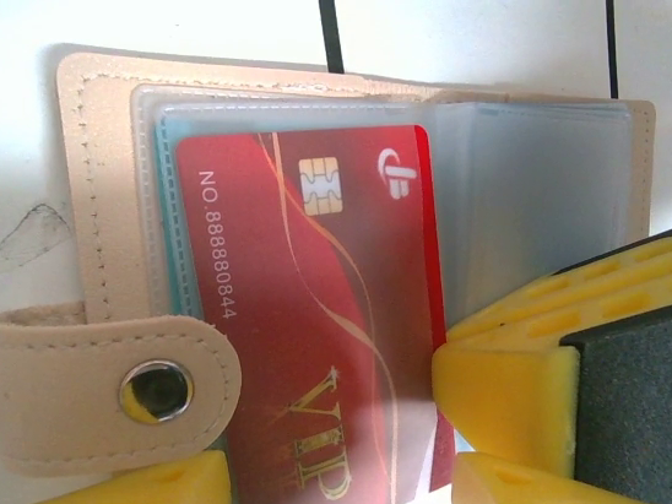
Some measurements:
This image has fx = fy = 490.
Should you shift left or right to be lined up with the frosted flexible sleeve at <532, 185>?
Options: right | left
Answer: right
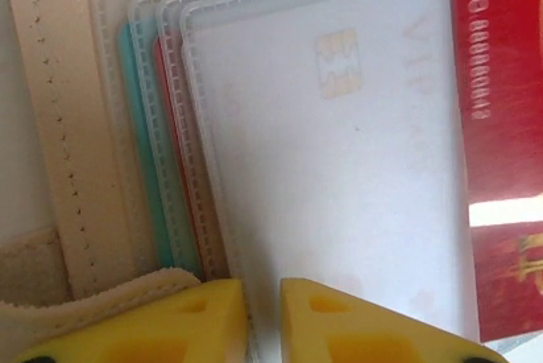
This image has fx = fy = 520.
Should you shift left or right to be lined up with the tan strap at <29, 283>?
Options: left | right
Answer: left
